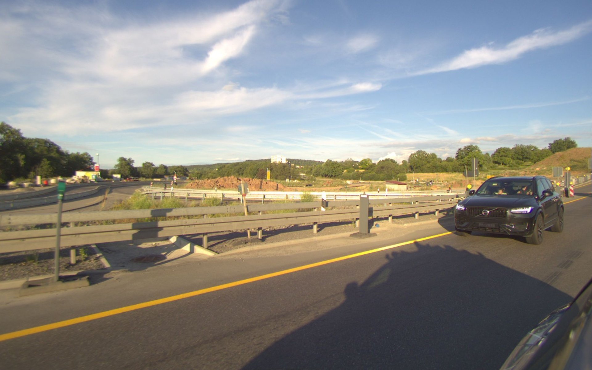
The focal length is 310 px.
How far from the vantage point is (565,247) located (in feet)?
23.7

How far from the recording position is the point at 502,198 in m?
8.01

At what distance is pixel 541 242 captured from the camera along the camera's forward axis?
7663mm

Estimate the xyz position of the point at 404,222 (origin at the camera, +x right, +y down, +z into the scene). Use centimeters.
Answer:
(419, 146, 1134)

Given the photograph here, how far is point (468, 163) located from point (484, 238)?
19.5 metres

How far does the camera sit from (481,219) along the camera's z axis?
8317 mm

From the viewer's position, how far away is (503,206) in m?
7.77

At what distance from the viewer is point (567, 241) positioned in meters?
7.92

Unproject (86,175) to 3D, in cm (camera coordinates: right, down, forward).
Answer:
(-5308, -143, 7902)

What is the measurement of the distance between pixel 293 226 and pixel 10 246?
703 centimetres

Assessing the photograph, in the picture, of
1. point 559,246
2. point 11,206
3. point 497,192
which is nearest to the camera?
point 559,246

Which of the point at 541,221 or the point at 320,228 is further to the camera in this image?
the point at 320,228

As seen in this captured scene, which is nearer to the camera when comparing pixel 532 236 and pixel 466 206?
pixel 532 236

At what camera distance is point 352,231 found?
8940 mm

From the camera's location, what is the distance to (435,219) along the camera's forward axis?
39.9ft

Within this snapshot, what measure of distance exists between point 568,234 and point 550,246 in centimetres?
255

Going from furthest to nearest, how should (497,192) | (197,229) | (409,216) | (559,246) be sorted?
(409,216) > (497,192) > (559,246) > (197,229)

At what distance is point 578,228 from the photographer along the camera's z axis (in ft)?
32.9

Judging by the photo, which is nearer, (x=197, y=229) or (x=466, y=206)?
(x=197, y=229)

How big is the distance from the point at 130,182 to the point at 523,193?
249 ft

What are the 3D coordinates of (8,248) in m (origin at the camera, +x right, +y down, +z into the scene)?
(-4.30, 0.98, 4.64)

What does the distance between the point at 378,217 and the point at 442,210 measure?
6073 mm

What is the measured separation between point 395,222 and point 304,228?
3.69 metres
